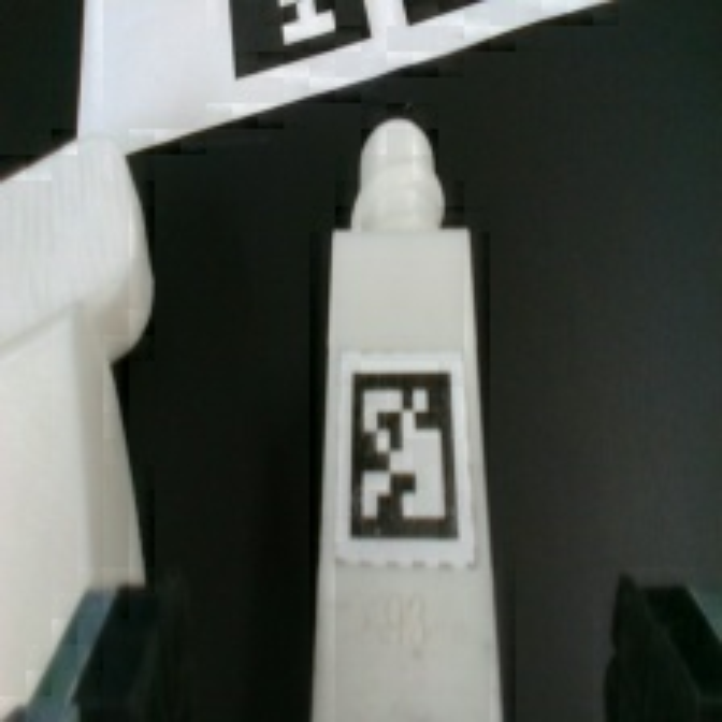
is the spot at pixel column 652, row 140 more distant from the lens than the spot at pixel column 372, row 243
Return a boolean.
True
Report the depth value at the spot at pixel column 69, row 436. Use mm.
98 millimeters
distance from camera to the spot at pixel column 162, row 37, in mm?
182 millimeters
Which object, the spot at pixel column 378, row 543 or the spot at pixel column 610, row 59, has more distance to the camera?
The spot at pixel column 610, row 59
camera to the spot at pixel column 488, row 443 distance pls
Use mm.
129 millimeters
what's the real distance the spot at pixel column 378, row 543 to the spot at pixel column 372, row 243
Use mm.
38 millimeters
